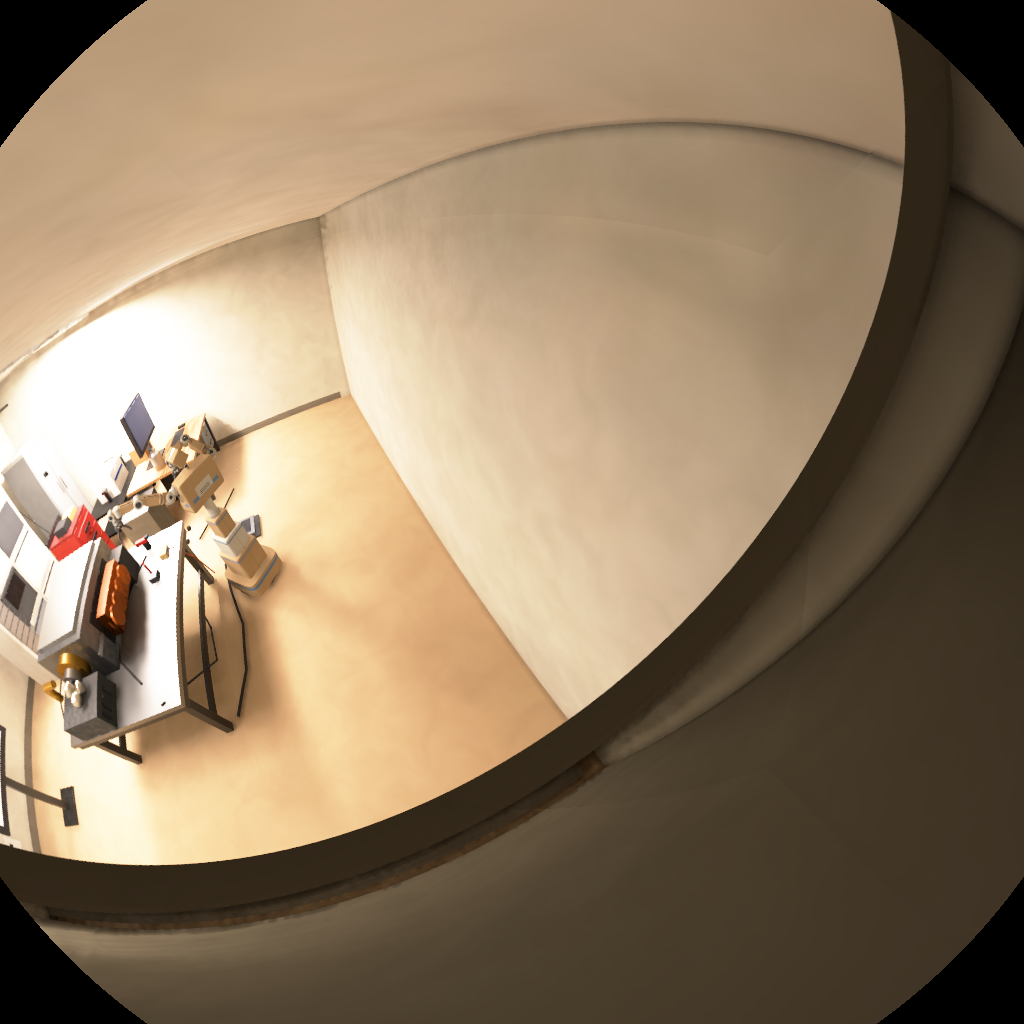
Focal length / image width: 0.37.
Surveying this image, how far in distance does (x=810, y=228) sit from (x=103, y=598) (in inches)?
159.52

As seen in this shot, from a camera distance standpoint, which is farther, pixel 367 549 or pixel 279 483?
pixel 279 483

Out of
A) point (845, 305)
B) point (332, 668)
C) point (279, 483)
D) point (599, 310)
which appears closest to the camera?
point (845, 305)

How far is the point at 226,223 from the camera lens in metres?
1.39

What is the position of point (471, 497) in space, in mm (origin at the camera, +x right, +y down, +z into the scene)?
(-253, -91, 2360)

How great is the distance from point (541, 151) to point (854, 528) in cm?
121.3

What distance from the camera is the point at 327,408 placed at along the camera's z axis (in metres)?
5.64

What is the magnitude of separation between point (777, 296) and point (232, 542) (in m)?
3.84

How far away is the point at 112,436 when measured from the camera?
11.573 ft

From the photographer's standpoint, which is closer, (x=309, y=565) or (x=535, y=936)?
(x=535, y=936)

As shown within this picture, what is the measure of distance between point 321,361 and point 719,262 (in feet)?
20.35

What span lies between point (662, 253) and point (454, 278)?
1.09 m

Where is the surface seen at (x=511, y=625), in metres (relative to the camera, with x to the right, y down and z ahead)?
(-0.004, 0.842, 2.729)

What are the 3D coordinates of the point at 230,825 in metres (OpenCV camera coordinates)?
(-2.150, 2.395, 1.591)

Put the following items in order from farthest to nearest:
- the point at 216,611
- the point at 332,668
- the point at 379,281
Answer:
the point at 216,611, the point at 332,668, the point at 379,281

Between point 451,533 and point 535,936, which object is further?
point 451,533

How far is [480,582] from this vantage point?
2999 millimetres

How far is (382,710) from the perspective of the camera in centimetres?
248.9

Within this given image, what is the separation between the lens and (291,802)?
1.86 m

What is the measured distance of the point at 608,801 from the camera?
84.2 cm

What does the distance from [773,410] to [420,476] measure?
3116 millimetres

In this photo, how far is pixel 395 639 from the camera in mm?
2929

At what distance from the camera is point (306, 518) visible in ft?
12.72
